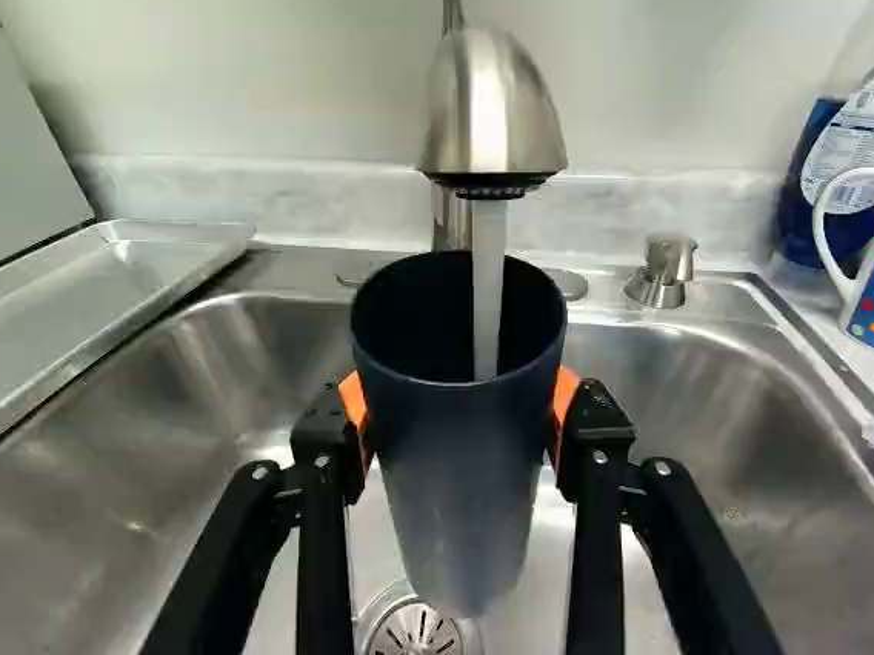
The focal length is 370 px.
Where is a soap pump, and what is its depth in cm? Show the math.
Location: (662, 269)
Endpoints: (650, 306), (676, 232)
Apparent span = √((676 - 650)² + (306 - 232)²) = 78 px
Real span ≈ 7.0 cm
Distance = focal length · real span / apparent span = 370 · 7.0 / 78 = 33.2 cm
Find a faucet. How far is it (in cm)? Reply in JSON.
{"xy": [491, 102], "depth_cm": 11.6}
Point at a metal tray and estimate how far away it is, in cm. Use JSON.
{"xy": [99, 295], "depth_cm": 36.3}
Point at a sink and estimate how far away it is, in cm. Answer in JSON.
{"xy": [750, 469], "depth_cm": 28.8}
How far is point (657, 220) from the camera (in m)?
0.400
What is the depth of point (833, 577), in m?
0.210
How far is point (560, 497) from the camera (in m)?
0.379
